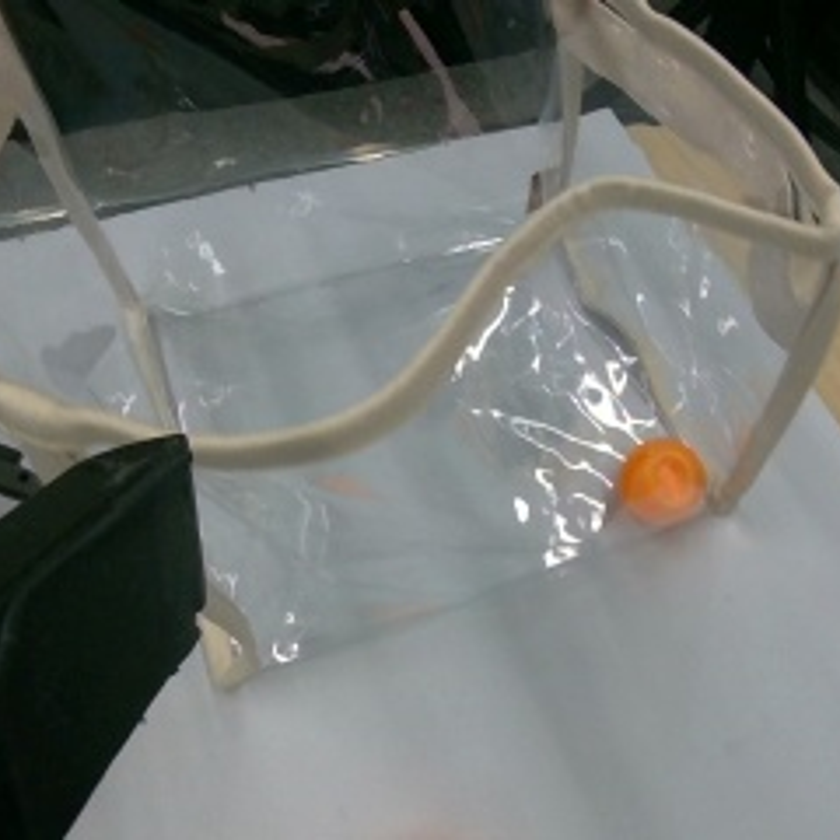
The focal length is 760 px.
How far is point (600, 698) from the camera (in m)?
0.323
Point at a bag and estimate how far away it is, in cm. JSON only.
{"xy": [432, 260], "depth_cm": 43.4}
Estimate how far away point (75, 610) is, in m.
0.063
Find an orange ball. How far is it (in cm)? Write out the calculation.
Location: (663, 474)
Edges: (661, 439), (661, 526)
Span in the image = 526 − 439 = 87 px
Real span ≈ 4.1 cm
Distance = focal length × real span ÷ span in the image = 760 × 4.1 ÷ 87 = 35.8 cm
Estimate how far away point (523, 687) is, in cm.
32.2
